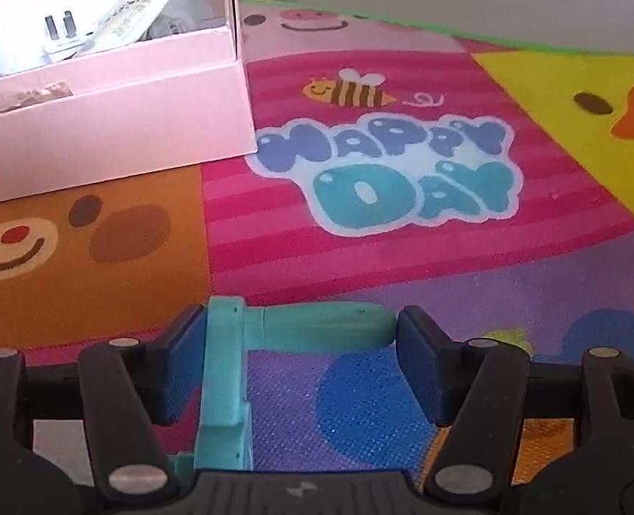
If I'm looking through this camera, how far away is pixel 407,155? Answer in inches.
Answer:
10.6 inches
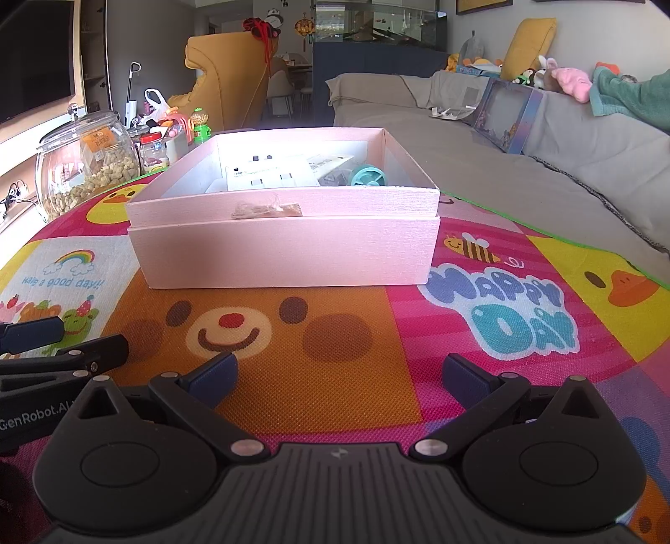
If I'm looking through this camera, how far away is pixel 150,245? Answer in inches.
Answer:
7.0 inches
